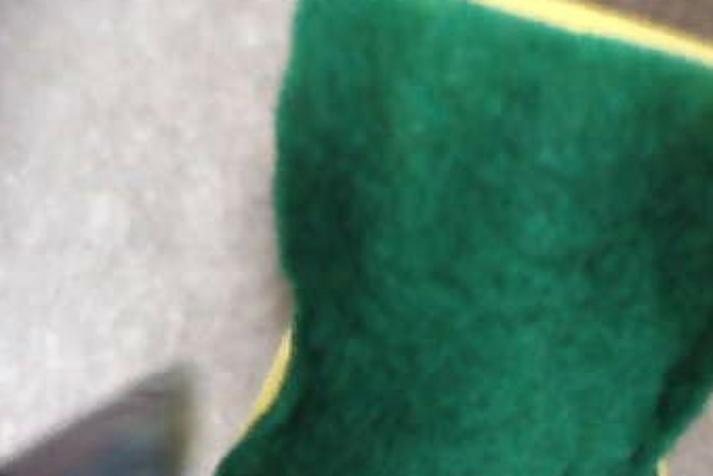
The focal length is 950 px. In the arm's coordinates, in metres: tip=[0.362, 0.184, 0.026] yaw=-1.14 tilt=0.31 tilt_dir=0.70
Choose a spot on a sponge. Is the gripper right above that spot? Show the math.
Sponge: at (514, 331)
Going straight down, the gripper lands at: (465, 384)
Error right in the image ≈ 0.007 m
Error up in the image ≈ 0.012 m
Image right, in the arm's axes = (cos(yaw), sin(yaw)) = (cos(-1.14), sin(-1.14)) = (0.418, -0.909)
Image up, in the arm's axes = (-sin(yaw), cos(yaw)) = (0.909, 0.418)
Move = error right × image right + error up × image up = 0.007 × (0.418, -0.909) + 0.012 × (0.909, 0.418) = (0.014, -0.001) m
New position = tip + move = (0.362, 0.184) + (0.014, -0.001) = (0.376, 0.183) m
Length of the move = √(0.014² + (-0.001)²) = 0.014 m
Lined up (within 0.02 m)? 0.014 < 0.02, so yes
